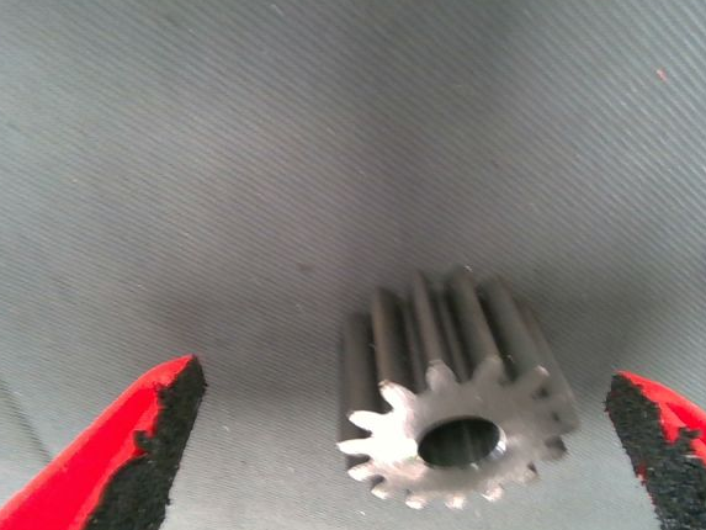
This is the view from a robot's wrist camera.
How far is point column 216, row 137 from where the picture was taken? approximately 3.0 in
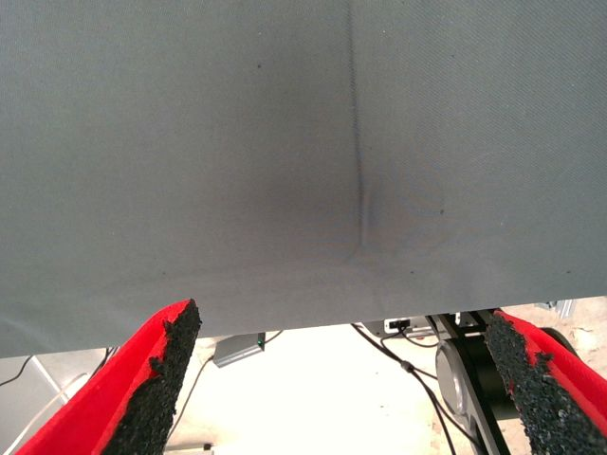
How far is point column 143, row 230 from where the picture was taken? approximately 8.5 in
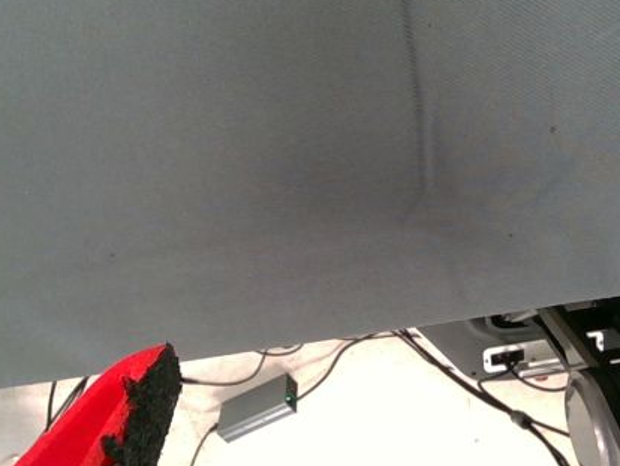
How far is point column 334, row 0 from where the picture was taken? approximately 7.3 in
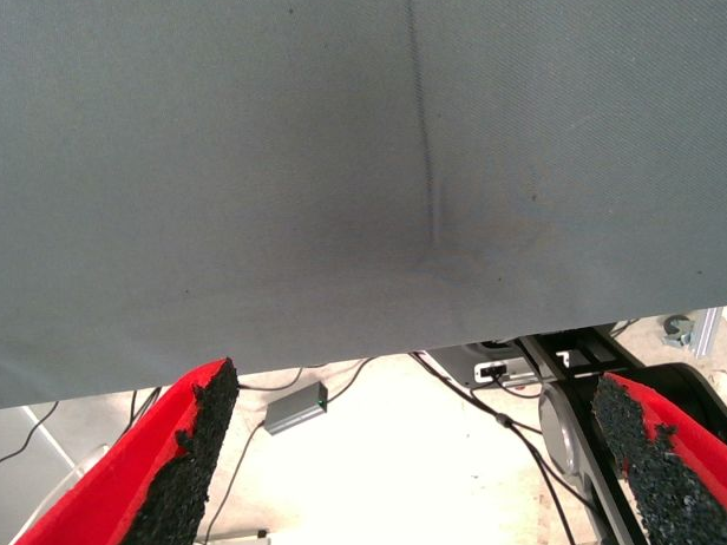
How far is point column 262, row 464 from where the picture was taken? approximately 64.6 in
